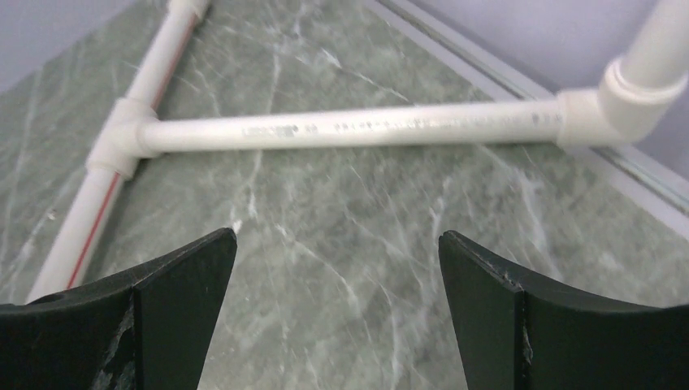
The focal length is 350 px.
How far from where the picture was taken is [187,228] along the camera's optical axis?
0.263m

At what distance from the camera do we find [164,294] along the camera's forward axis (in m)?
0.093

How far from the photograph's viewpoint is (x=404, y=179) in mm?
232

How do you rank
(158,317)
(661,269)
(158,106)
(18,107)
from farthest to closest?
(18,107)
(158,106)
(661,269)
(158,317)

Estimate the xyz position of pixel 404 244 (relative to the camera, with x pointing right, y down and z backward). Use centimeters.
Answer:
(3.2, 3.1, -21.3)

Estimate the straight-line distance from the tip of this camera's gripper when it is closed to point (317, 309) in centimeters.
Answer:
8.0

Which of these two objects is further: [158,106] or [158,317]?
[158,106]

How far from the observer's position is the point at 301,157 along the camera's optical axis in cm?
26.4

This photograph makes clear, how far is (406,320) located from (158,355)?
133mm

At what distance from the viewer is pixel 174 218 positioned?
27.1 cm

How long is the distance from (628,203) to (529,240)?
56mm

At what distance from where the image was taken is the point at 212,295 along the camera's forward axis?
0.126 metres

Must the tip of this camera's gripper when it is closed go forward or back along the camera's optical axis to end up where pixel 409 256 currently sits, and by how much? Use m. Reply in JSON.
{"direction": "forward", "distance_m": 0.059}

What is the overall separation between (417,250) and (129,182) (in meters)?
0.253

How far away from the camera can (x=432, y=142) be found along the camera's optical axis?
8.82 inches

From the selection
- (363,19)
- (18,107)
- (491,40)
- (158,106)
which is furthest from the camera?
(18,107)

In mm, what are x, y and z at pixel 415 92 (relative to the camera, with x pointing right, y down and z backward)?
(48, -75, -262)

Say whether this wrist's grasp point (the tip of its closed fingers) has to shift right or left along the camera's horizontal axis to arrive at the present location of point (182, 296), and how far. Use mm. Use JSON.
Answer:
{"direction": "left", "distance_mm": 44}

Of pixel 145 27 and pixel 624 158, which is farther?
pixel 145 27

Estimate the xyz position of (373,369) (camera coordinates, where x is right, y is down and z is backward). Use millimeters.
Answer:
(12, 94, -187)

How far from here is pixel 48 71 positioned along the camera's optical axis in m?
0.432

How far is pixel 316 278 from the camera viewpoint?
0.218 m

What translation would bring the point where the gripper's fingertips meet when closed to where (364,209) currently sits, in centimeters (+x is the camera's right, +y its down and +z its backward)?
(1.5, -0.8, -8.1)

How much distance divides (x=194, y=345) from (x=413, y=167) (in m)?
0.166

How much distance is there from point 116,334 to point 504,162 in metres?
0.211

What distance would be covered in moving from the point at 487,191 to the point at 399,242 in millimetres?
62
